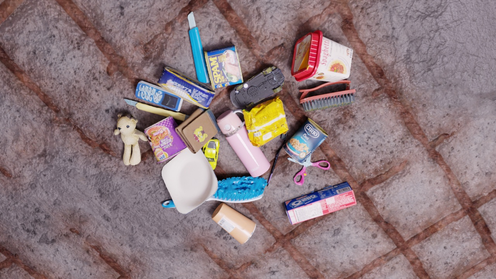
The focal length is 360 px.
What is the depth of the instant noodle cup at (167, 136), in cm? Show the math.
Edges: (157, 122), (173, 157)
Real size parallel to the image plane: about 10.4 cm
Size in the image = sqrt((173 - 157)^2 + (157 - 122)^2) = 38 px
Depth = focal length * real size / size in the image = 360 * 10.4 / 38 = 98.5 cm
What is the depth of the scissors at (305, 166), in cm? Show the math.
Edges: (289, 160), (327, 160)
Real size parallel to the image plane: about 11.3 cm
Size in the image = 327 - 289 = 38 px
Depth = focal length * real size / size in the image = 360 * 11.3 / 38 = 107.1 cm
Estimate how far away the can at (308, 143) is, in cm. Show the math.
Edges: (319, 125), (290, 157)
Real size parallel to the image plane: about 11.9 cm
Size in the image = sqrt((319 - 290)^2 + (157 - 125)^2) = 43 px
Depth = focal length * real size / size in the image = 360 * 11.9 / 43 = 99.6 cm
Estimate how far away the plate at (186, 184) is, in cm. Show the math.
Edges: (174, 156), (202, 203)
Real size parallel to the image plane: about 15.6 cm
Size in the image = sqrt((202 - 174)^2 + (203 - 156)^2) = 55 px
Depth = focal length * real size / size in the image = 360 * 15.6 / 55 = 102.1 cm
